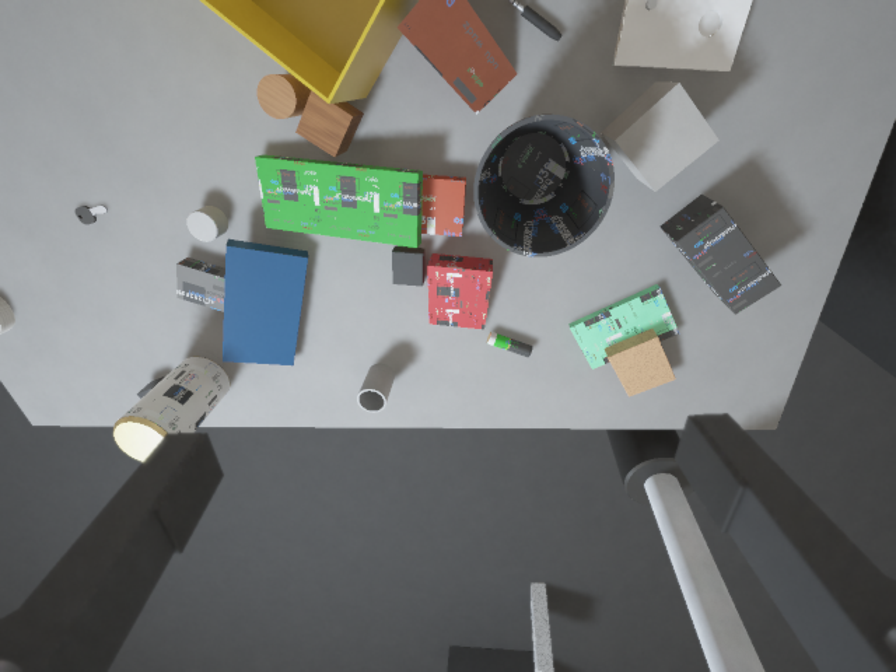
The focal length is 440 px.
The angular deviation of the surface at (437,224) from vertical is 90 deg.
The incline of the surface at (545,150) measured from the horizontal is 0 deg.
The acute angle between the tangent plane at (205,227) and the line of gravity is 90 deg.
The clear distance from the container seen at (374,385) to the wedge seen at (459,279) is 8 cm.
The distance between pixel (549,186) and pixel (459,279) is 12 cm.
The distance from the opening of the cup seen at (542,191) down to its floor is 10 cm.
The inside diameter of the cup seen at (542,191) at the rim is 9 cm.
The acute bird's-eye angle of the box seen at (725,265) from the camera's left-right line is 44 deg.
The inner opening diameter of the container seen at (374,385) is 3 cm.
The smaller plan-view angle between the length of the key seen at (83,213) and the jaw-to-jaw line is 14 deg.
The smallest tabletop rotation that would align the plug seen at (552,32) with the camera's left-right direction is 31 deg.
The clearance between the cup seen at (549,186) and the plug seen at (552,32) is 6 cm.
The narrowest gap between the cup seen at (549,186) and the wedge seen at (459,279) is 5 cm.
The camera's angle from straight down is 31 deg.
